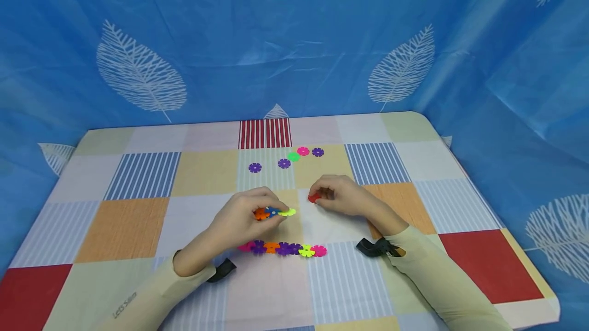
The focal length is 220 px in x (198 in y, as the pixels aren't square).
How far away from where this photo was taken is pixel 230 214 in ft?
1.062

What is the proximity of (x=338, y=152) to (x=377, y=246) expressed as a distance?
0.908ft

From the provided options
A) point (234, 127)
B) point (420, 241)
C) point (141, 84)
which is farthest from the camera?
point (234, 127)

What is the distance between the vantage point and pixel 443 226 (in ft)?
1.558

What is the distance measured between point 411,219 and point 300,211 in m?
0.249

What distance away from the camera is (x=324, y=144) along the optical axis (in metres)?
0.596

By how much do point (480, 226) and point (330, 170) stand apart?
0.355m

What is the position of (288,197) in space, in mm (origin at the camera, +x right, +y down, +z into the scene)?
(-10, 83, 504)

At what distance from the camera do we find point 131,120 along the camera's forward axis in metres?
0.590

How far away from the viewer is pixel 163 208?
1.556 ft

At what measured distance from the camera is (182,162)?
1.799 ft

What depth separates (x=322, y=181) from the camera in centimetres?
44.7

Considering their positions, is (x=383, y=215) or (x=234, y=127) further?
(x=234, y=127)

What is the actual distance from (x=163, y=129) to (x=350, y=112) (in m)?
0.549

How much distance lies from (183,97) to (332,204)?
1.511ft

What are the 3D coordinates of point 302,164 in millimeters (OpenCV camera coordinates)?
(26, -3, 561)

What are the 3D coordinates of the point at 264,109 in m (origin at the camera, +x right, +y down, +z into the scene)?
(-0.079, -0.178, 0.610)

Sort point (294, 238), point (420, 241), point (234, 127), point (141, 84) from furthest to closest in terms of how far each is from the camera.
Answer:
point (234, 127) > point (141, 84) > point (294, 238) > point (420, 241)

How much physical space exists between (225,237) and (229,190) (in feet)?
0.680

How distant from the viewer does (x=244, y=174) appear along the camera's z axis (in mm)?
534

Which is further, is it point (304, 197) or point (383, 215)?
point (304, 197)

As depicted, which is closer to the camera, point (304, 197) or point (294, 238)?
point (294, 238)

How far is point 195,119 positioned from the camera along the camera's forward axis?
0.608 metres
